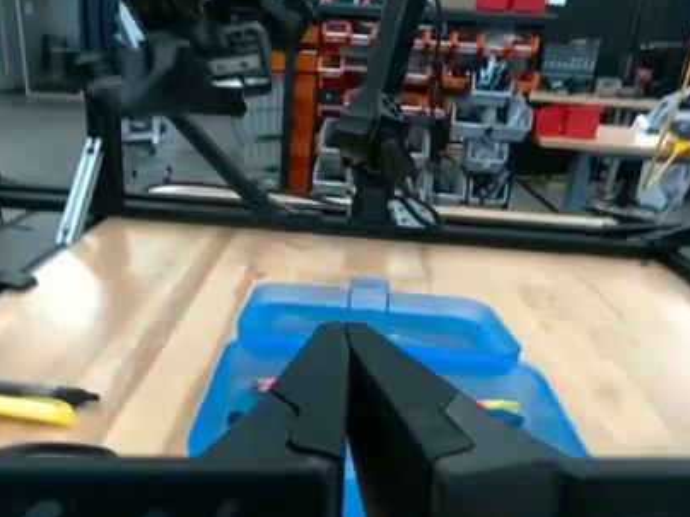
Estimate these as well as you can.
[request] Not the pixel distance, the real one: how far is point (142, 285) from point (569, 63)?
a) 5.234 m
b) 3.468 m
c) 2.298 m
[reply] b
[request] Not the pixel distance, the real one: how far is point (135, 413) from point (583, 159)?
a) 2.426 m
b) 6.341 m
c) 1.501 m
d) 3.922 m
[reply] a
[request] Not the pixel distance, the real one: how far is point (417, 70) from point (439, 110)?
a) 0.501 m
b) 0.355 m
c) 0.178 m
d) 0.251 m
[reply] c
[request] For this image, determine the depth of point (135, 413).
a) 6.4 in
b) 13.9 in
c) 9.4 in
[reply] b
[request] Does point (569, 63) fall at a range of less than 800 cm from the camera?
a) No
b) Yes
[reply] b
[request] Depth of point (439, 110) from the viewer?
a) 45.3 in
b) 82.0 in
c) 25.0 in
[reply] b
